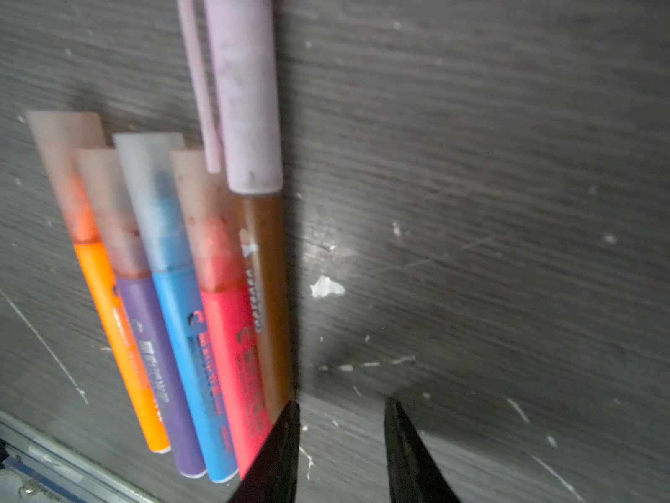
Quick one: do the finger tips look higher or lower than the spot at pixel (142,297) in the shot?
lower
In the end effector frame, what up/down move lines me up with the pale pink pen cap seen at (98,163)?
74 millimeters up
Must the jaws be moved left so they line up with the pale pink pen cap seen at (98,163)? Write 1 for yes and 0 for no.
1
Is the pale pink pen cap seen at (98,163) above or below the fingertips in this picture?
above
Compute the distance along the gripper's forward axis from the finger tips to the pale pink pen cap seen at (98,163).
17 millimeters
